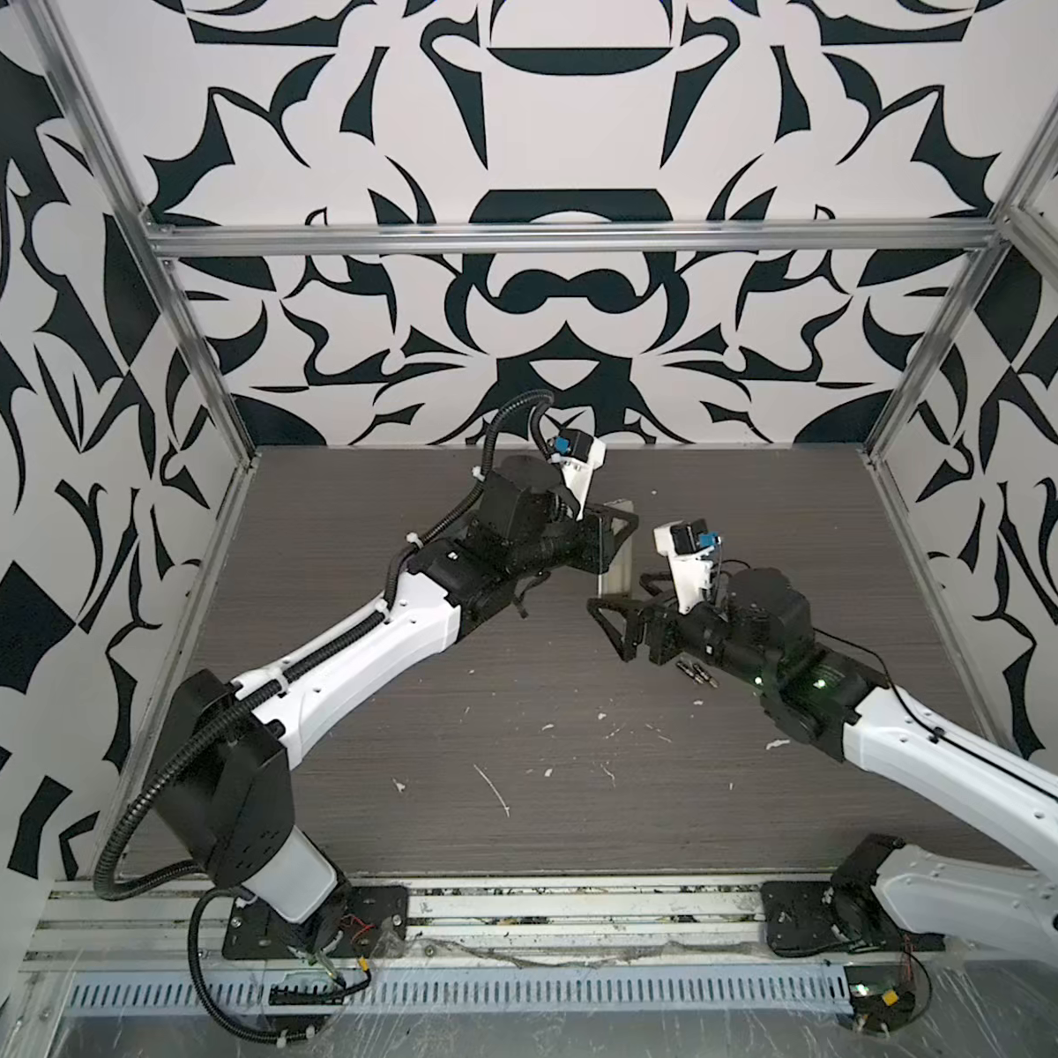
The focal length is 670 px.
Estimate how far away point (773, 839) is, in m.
0.82
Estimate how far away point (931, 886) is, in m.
0.59
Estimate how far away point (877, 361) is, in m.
1.14
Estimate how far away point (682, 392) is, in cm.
117.6
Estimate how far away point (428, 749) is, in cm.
88.8
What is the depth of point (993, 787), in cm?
47.7
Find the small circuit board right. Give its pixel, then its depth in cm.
(881, 995), 71.8 cm
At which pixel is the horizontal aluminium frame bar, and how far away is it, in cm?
(166, 240), 93.0 cm
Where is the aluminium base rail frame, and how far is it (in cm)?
(677, 927), 74.8 cm
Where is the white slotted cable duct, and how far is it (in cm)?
(758, 989), 71.9 cm
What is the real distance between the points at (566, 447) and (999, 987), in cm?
74.2
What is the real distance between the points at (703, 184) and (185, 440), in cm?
88.0
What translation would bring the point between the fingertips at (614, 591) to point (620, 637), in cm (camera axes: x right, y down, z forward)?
-0.2, 4.3, -6.2
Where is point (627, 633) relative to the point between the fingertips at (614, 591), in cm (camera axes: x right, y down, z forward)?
0.1, 3.3, -9.3
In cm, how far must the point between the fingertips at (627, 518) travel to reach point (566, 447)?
13.9
